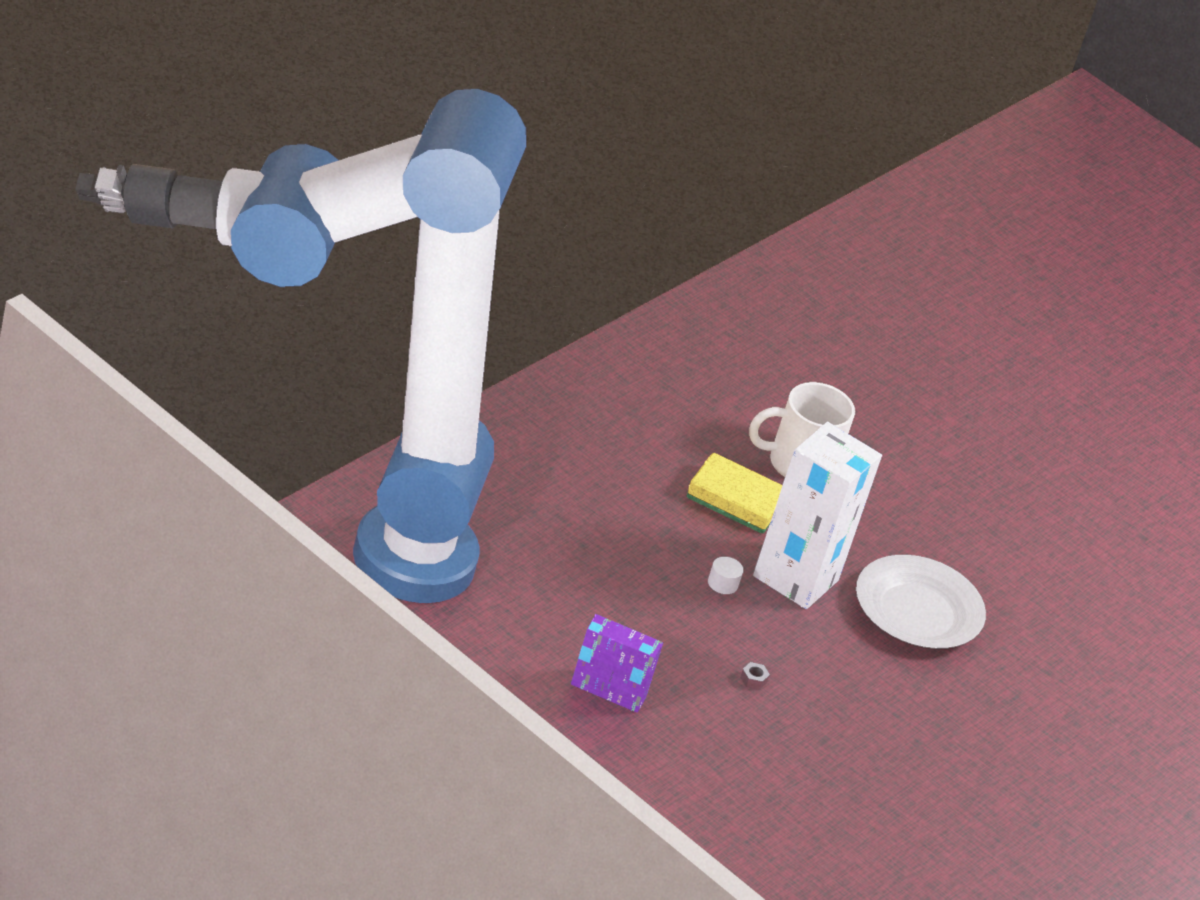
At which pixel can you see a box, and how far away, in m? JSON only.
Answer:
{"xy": [616, 663], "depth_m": 4.559}

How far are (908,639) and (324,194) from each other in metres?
0.857

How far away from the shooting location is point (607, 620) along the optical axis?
4.562 metres

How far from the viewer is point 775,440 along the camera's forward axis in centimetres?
494.3

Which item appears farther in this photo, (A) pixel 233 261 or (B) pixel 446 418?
(A) pixel 233 261

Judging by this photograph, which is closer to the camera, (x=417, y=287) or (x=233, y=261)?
(x=417, y=287)

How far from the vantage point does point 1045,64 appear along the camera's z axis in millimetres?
7278

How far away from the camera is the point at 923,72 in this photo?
7181mm

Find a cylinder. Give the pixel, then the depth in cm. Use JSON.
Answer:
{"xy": [725, 575], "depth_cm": 474.8}

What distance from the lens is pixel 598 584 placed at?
4.728m

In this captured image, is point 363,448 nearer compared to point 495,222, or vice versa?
point 495,222

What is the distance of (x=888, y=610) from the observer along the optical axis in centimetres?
479.5

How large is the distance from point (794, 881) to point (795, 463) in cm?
48.8

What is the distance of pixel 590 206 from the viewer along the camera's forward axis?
21.997ft

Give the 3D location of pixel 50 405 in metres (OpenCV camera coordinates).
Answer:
(-0.523, -0.042, 4.113)

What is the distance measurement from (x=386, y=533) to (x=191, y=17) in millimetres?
2371

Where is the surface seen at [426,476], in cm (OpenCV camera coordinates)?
(-18.2, 2.8, 453.9)

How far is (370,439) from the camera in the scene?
243.22 inches

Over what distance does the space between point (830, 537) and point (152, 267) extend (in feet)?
6.319
